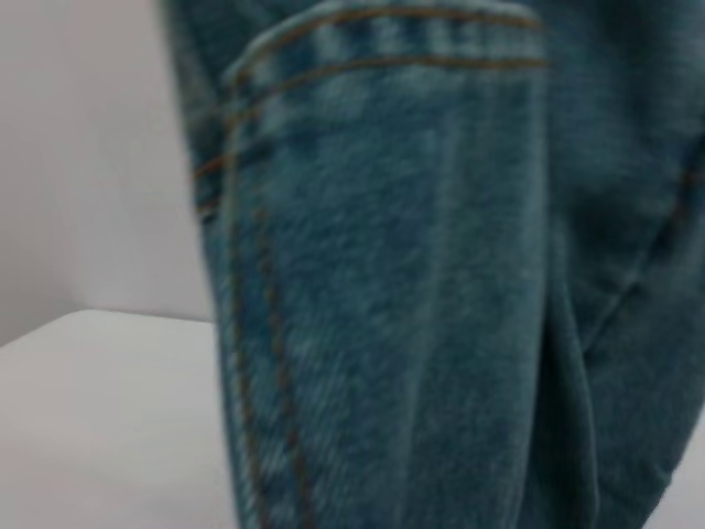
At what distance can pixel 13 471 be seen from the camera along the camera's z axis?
0.43 m

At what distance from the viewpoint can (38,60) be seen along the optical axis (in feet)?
1.77

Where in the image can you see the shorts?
(386, 276)

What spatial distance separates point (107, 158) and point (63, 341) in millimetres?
183

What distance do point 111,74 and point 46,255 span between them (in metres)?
0.24

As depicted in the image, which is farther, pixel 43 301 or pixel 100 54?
pixel 43 301

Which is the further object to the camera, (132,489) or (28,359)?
(28,359)

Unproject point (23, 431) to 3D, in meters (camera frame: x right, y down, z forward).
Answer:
(-0.238, 0.117, 0.477)

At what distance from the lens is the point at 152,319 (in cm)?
63.3

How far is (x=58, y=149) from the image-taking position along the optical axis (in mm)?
582

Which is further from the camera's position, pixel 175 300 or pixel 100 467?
pixel 175 300

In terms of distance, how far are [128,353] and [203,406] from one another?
146mm

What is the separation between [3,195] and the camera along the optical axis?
646 millimetres

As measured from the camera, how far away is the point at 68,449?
0.44 metres

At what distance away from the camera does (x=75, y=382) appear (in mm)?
536

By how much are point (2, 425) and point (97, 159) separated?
0.22 meters

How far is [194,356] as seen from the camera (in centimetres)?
53.6

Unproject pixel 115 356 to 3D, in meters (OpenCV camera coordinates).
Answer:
(-0.207, 0.076, 0.569)
